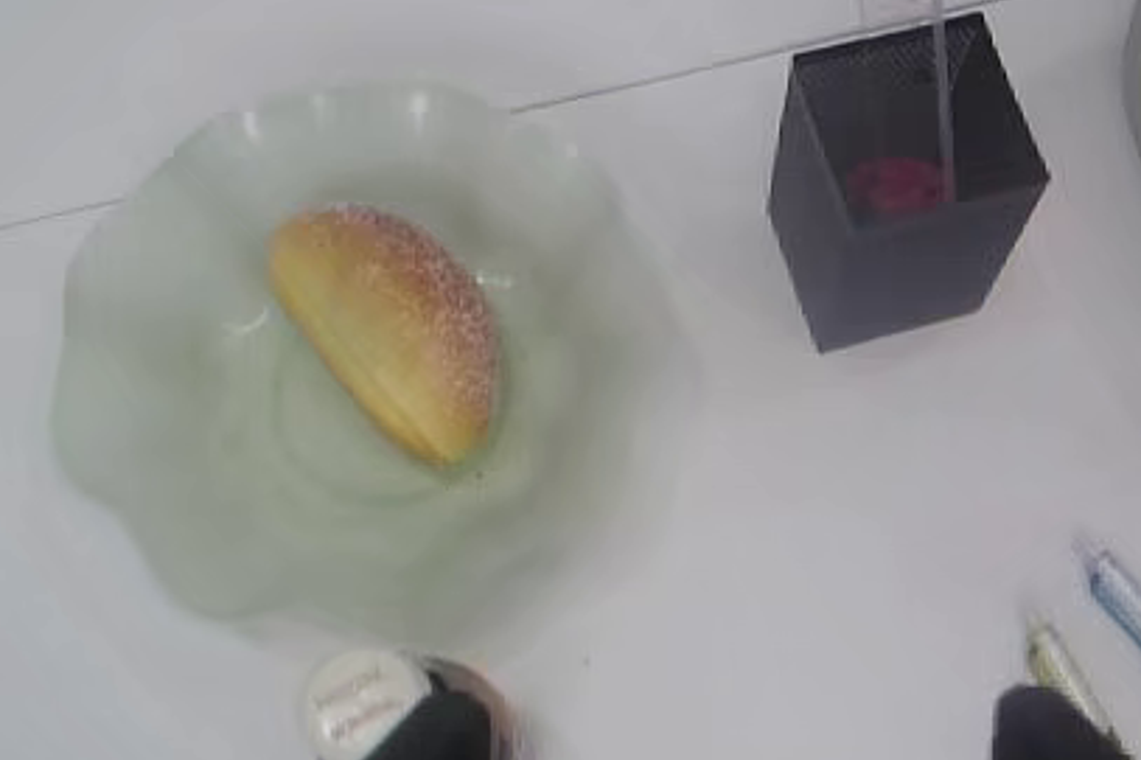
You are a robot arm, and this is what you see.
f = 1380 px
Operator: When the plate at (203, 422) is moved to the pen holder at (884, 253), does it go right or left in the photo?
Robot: right
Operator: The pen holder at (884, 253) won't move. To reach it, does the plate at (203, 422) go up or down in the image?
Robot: up
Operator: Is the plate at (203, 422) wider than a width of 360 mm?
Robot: no
